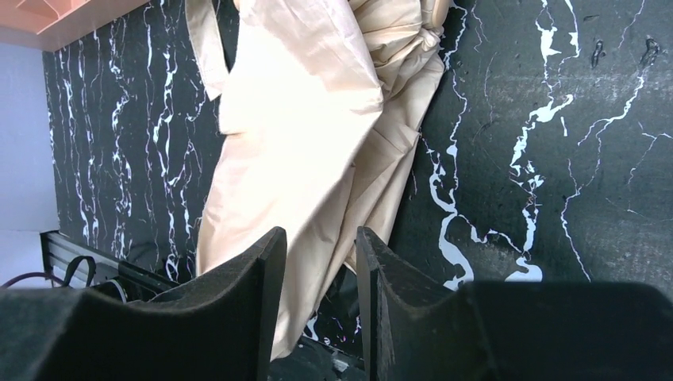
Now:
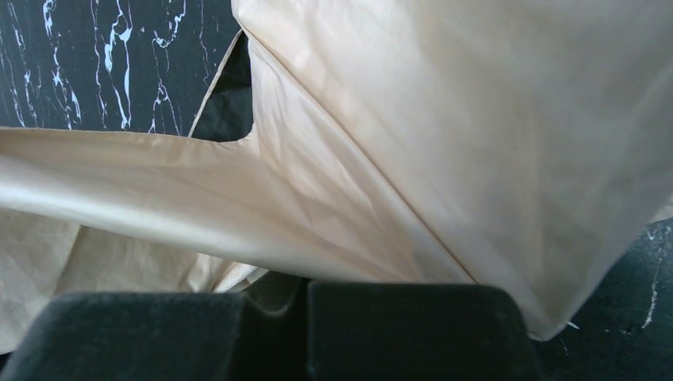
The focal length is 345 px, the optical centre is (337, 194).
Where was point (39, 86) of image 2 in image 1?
[100, 165]
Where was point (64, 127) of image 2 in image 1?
[117, 189]
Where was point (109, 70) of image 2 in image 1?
[155, 141]
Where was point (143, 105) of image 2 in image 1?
[177, 157]
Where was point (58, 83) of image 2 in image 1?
[116, 159]
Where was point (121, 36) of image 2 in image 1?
[165, 120]
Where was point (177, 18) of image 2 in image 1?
[200, 104]
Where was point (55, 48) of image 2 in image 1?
[117, 137]
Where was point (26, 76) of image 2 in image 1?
[90, 160]
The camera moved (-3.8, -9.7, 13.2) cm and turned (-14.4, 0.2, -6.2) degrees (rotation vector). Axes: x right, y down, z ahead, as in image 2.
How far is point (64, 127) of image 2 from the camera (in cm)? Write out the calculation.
Same point in image 1: (117, 189)
Lens distortion: small
Without the rotation = (117, 189) rotated by (14.4, -0.2, 6.2) degrees = (112, 75)
Parallax in y = 75 - 127 = -52 px
Pixels from centre = 75 - 194 = -119 px
Depth = (focal length * move down - pixels from centre * move ahead) / parallax = (345 * (-9.7) - (-119) * 13.2) / (-52) = (-3346.5 - (-1570.8)) / (-52) = -1775.7 / (-52) = 34.1 cm
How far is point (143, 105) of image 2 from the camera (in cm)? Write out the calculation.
Same point in image 1: (177, 157)
Lens distortion: small
Without the rotation = (177, 157) rotated by (14.4, -0.2, 6.2) degrees = (175, 46)
Parallax in y = 46 - 105 = -59 px
Pixels from centre = 46 - 194 = -148 px
Depth = (focal length * move down - pixels from centre * move ahead) / parallax = (345 * (-9.7) - (-148) * 13.2) / (-59) = (-3346.5 - (-1953.6)) / (-59) = -1392.9 / (-59) = 23.6 cm
